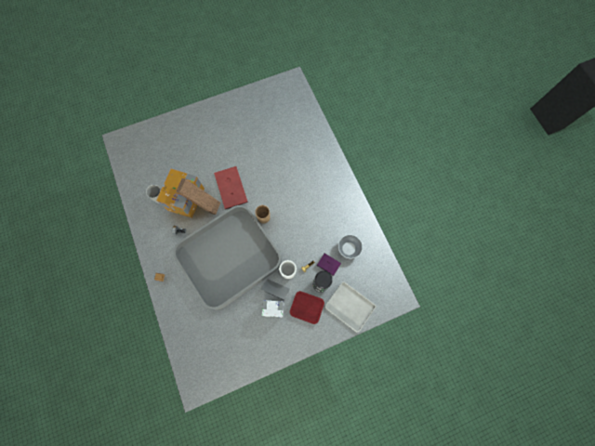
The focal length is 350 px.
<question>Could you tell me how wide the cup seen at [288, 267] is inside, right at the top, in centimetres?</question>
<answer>4.5</answer>
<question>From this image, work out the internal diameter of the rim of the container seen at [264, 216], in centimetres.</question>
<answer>4.4</answer>
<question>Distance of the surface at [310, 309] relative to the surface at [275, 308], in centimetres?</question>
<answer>13.6</answer>
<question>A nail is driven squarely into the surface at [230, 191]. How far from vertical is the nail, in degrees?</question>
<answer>1</answer>
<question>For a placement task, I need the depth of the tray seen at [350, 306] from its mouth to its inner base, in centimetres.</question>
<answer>1.0</answer>
